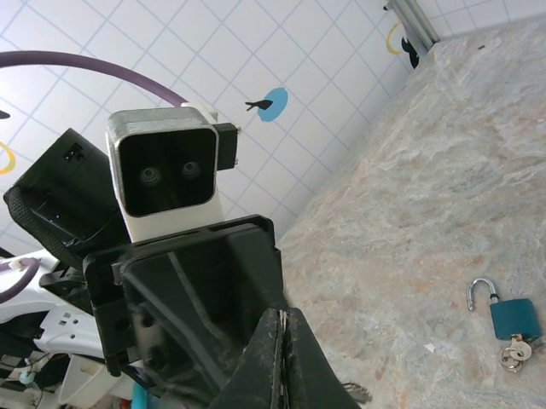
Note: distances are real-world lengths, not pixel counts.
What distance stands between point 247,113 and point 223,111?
5.2cm

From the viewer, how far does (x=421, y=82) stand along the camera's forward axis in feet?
2.325

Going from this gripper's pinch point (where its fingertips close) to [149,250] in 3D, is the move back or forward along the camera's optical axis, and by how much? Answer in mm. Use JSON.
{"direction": "forward", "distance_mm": 58}

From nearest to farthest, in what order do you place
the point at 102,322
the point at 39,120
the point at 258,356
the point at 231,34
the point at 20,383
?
the point at 258,356
the point at 102,322
the point at 39,120
the point at 231,34
the point at 20,383

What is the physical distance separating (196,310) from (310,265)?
0.510m

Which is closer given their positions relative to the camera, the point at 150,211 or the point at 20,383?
the point at 150,211

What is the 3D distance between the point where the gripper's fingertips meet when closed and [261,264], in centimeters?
5.9

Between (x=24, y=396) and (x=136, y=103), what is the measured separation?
106.8 cm

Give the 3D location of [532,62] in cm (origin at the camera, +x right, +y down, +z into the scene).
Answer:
(39.9, -22.2, 51.4)

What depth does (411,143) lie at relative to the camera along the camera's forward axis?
61.4cm

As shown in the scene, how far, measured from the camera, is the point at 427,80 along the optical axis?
69.7 centimetres

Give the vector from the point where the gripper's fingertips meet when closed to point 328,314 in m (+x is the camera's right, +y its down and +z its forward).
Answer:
(0.079, 0.137, 0.426)

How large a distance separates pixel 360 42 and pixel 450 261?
56.1cm

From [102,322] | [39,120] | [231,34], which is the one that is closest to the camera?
[102,322]

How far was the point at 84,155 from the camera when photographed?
0.671 ft

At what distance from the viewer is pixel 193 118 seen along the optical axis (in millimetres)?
149

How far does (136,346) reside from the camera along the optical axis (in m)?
0.152

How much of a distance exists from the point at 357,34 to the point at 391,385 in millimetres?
705

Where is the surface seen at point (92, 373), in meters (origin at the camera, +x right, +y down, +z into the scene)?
(-0.425, 0.391, 0.764)

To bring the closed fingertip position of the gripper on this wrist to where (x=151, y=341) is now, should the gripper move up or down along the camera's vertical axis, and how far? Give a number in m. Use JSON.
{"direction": "down", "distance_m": 0.026}

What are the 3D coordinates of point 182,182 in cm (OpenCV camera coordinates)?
(-4.4, -1.0, 15.7)

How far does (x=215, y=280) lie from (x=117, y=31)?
612 millimetres

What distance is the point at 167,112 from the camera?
150 mm

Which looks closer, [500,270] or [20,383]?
[500,270]

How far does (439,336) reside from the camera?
0.377m

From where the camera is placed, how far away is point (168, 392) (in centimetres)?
14.5

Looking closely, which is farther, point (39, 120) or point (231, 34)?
point (231, 34)
